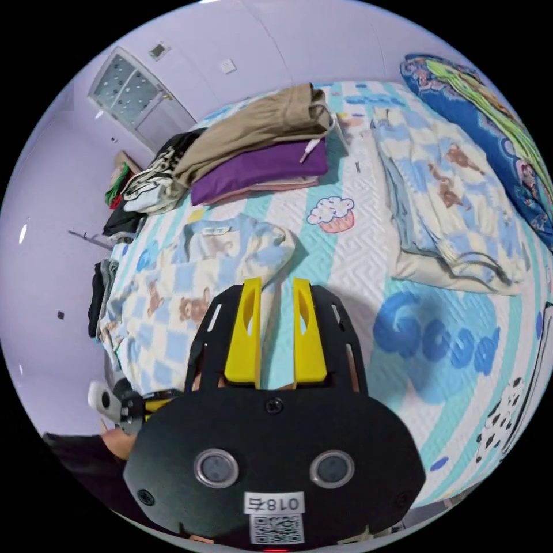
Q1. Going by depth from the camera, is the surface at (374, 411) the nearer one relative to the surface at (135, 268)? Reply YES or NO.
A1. YES.

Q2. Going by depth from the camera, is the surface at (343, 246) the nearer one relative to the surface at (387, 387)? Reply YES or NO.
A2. NO.

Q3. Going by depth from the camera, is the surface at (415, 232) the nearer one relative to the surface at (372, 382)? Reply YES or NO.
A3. YES.

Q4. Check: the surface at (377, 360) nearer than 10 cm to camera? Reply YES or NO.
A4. NO.

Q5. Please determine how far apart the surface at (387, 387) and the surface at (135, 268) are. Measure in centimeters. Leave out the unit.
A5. 73.6

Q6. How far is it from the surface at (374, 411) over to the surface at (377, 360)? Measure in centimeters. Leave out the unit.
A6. 16.0

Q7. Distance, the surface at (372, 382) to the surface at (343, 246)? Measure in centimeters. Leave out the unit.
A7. 18.6

